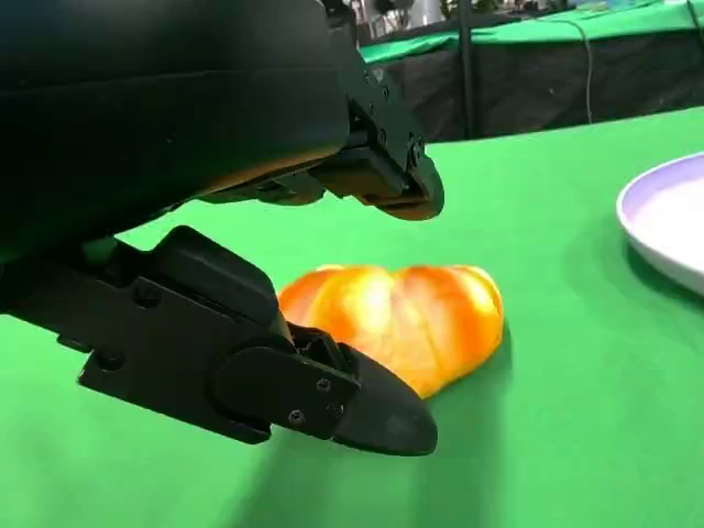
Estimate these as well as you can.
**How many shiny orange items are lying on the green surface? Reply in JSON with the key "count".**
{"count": 1}

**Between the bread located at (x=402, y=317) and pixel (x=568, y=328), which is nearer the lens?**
The bread located at (x=402, y=317) is nearer.

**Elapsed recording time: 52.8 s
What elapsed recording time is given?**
52.8 s

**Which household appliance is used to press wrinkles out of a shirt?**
An iron

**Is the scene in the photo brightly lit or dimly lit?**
Brightly lit

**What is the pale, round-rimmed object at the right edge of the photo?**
It looks like a plate or shallow dish.

